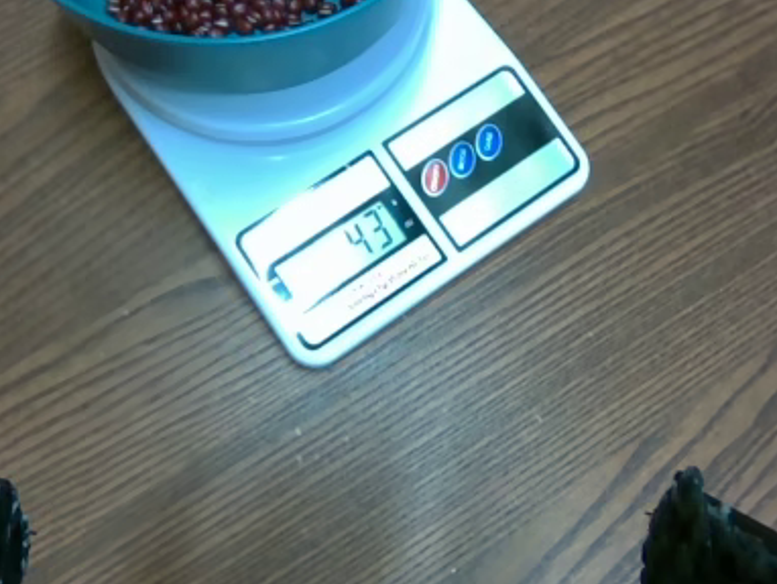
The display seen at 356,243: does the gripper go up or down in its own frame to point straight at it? down
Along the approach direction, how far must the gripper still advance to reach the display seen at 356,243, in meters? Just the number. 0.176
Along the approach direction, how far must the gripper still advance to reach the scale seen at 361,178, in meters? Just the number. 0.191
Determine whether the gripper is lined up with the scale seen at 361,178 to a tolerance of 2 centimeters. yep
